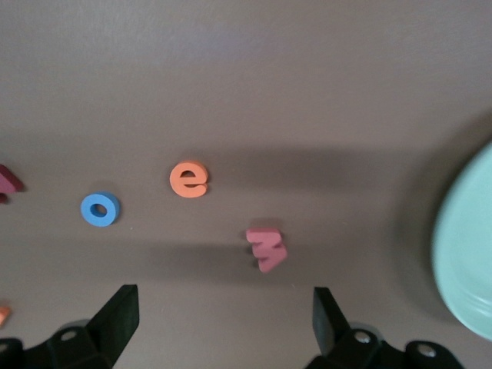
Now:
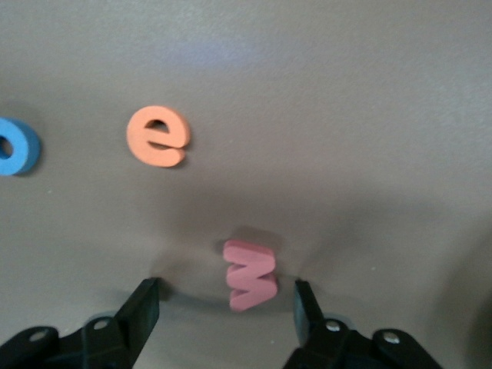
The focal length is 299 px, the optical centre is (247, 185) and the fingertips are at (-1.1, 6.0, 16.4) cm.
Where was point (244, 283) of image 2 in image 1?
[264, 253]
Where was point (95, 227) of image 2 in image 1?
[164, 242]
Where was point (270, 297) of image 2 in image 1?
[283, 258]
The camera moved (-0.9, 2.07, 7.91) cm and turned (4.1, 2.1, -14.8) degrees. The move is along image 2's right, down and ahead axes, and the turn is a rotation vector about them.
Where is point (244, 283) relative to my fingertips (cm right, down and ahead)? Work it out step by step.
In image 1: (264, 253)
Lens distortion: small, but there's too little parallax to triangulate reliably
Depth ≈ 14.6 cm
Right of the camera = (x - centre x) * depth / focal length = (244 - 247) * 14.6 / 299 = -0.1 cm
Down from the camera = (y - centre y) * depth / focal length = (283 - 185) * 14.6 / 299 = 4.8 cm
Offset = (right, down, depth) - fingertips = (-0.1, 4.8, 14.6) - (-1.1, 6.0, 16.4) = (1.0, -1.2, -1.8) cm
If I closed now, would that point be between the fingertips? maybe
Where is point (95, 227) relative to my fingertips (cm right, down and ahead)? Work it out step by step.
In image 1: (164, 242)
Lens distortion: small
Corrected for the turn = (164, 242) rotated by (-4.1, -2.1, 14.8) degrees = (136, 240)
Parallax in x = 136 - 95 = 41 px
Pixels from centre = 136 - 247 = -111 px
Depth = (focal length * move right - pixels from centre * move ahead) / parallax = (299 * (-0.9) - (-111) * 7.91) / 41 = (-269.1 - (-878.01)) / 41 = 608.91 / 41 = 14.9 cm
Right of the camera = (x - centre x) * depth / focal length = (95 - 247) * 14.9 / 299 = -7.6 cm
Down from the camera = (y - centre y) * depth / focal length = (227 - 185) * 14.9 / 299 = 2.1 cm
Offset = (right, down, depth) - fingertips = (-7.6, 2.1, 14.9) - (-1.1, 6.0, 16.4) = (-6.5, -3.9, -1.5) cm
If I closed now, would that point be between the fingertips? no
